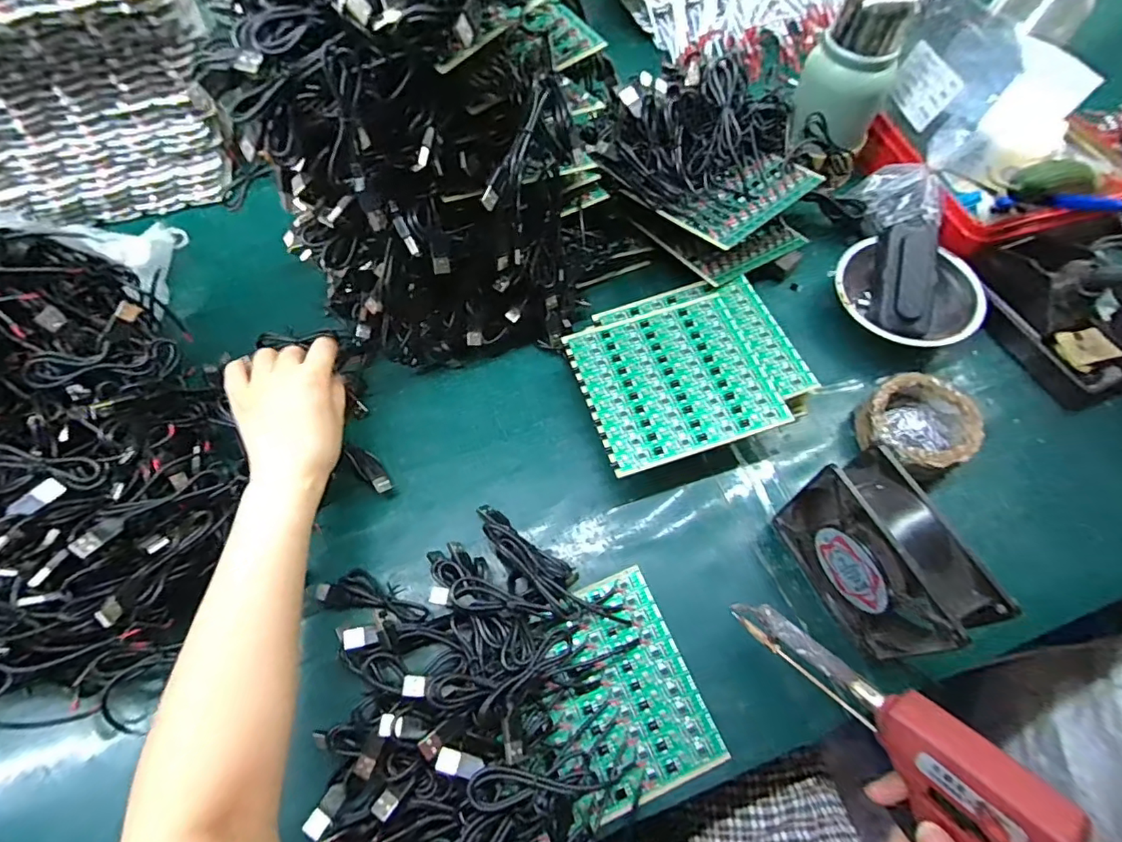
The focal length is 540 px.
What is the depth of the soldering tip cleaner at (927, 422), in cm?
45.9
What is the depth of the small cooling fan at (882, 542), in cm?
36.5
